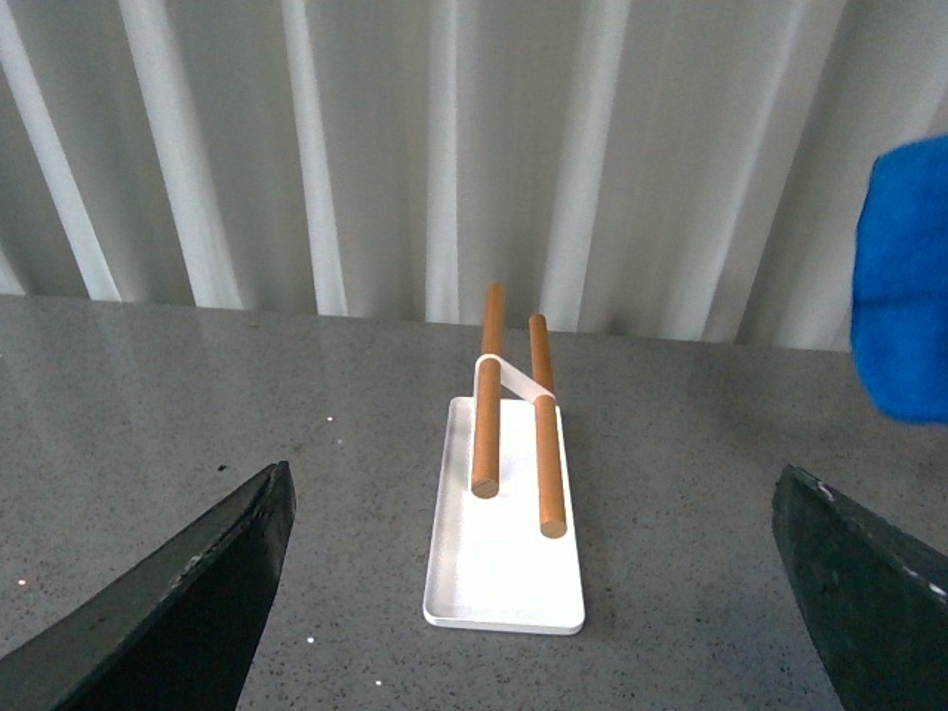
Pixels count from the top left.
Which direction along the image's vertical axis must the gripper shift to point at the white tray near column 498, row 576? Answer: Down
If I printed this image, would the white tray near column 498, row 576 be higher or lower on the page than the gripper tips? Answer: Lower
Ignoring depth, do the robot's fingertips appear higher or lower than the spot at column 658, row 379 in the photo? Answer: Lower
